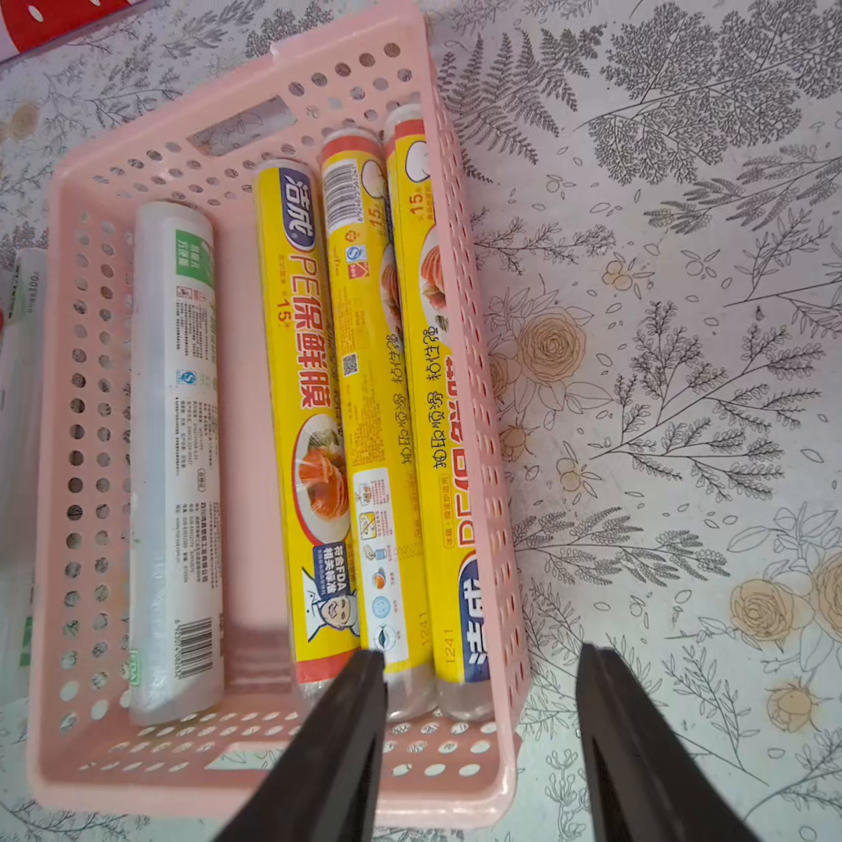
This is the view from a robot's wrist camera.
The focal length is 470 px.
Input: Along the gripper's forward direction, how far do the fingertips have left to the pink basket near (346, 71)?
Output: About 24.6 cm.
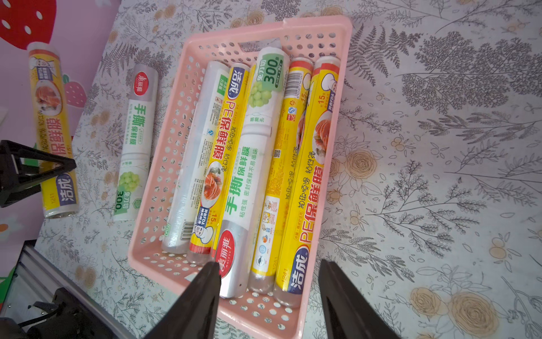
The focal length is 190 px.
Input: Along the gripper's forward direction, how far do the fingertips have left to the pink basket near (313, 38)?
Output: About 23.2 cm.
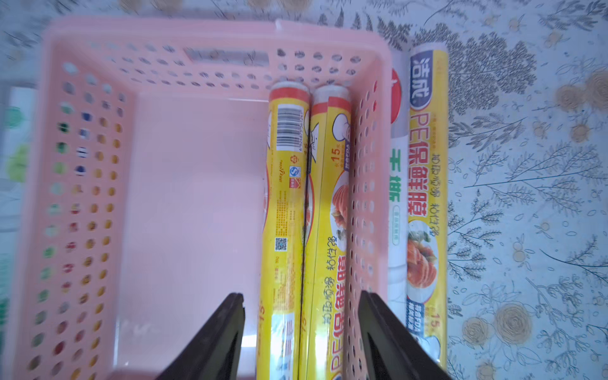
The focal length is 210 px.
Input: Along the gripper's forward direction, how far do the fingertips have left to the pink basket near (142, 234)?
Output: About 11.1 cm.
